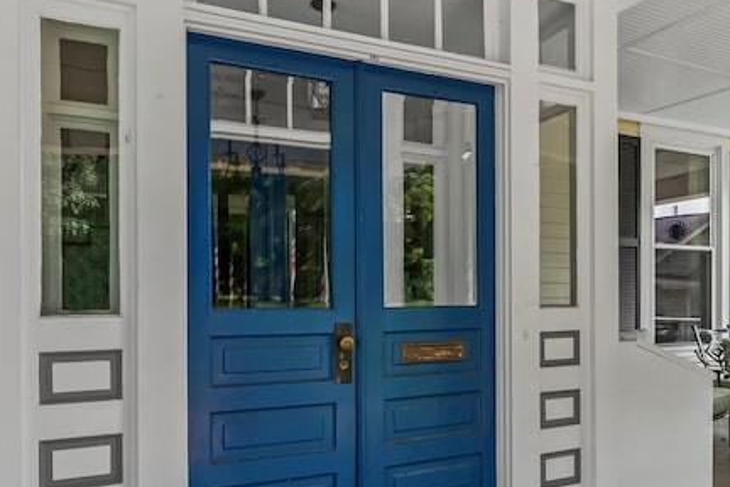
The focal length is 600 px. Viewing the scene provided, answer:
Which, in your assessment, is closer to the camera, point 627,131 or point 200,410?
point 200,410

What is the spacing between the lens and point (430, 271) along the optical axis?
3.17m

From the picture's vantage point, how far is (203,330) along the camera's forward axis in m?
2.60

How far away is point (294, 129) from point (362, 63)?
1.56 feet

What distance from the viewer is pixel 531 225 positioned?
3.27 metres

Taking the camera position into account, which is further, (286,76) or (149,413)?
(286,76)

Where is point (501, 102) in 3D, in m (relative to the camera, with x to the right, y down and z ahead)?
(0.74, -0.76, 3.30)

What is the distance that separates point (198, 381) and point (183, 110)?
113 centimetres

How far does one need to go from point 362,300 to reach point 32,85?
161 cm

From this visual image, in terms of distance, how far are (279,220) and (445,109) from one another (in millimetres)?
1102

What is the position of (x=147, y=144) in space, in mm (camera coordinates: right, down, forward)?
(-870, -392, 2501)

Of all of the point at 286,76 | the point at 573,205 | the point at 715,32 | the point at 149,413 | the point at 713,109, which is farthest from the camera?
the point at 713,109

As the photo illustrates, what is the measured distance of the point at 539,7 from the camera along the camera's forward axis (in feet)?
11.3

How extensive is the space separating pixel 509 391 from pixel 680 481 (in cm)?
148

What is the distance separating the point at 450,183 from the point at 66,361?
6.57ft

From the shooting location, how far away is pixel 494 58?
3309 mm

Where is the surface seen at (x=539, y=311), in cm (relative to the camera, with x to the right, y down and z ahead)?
(97, 38, 327)

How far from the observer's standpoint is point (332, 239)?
9.50ft

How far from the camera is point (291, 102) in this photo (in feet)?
9.45

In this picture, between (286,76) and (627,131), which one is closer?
(286,76)

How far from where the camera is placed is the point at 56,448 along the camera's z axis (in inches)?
91.3

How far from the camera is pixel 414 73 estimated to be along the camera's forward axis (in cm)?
313

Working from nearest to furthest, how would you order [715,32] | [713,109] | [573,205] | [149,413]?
[149,413] < [573,205] < [715,32] < [713,109]
